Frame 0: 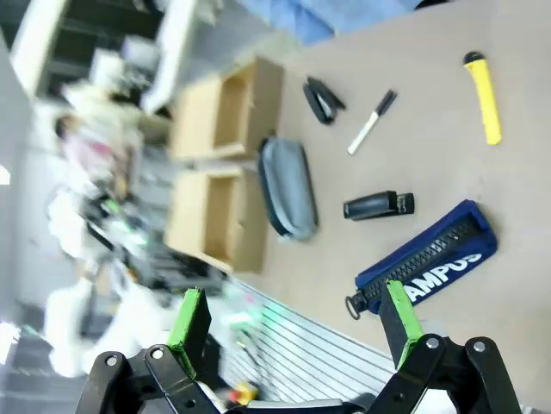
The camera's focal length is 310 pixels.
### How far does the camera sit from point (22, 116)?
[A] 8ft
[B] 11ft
B

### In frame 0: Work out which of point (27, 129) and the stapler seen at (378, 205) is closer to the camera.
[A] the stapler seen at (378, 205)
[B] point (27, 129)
A

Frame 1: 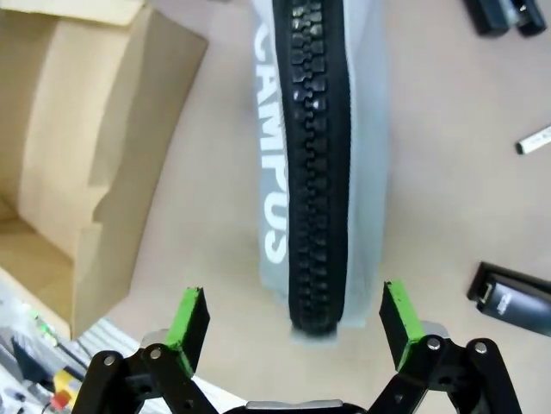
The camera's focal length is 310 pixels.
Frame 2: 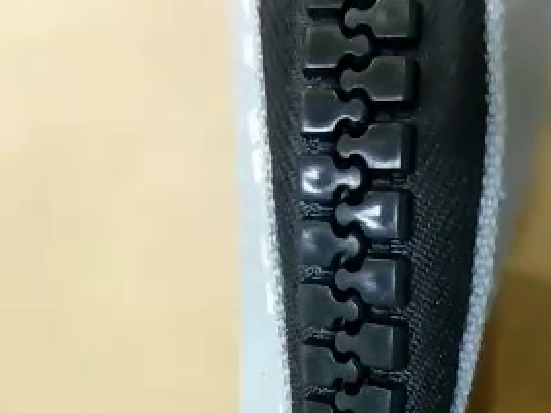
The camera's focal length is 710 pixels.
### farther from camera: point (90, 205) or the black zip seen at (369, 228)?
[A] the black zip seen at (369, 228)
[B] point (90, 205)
B

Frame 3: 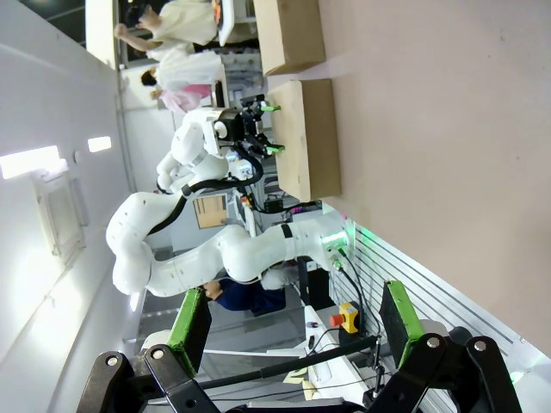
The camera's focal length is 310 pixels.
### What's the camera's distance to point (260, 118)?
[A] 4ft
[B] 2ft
B

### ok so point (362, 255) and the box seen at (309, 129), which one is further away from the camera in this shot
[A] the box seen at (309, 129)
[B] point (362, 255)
B

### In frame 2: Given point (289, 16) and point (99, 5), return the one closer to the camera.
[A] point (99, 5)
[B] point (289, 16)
B

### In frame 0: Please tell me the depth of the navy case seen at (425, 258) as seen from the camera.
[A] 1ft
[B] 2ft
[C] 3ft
A

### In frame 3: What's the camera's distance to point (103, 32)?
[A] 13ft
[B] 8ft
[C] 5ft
A

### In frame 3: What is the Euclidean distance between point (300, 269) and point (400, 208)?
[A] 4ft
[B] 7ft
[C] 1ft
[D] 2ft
B

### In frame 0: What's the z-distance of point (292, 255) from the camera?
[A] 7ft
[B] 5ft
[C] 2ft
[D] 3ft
C

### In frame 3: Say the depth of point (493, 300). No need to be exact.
1ft.

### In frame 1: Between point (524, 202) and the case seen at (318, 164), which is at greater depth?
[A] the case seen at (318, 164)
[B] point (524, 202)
B

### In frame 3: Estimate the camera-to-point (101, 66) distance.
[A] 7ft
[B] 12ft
B

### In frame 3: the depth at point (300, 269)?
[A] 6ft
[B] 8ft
B

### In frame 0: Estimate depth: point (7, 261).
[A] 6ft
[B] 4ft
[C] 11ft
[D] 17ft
C

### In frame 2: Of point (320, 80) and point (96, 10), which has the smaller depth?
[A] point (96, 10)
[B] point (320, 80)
B

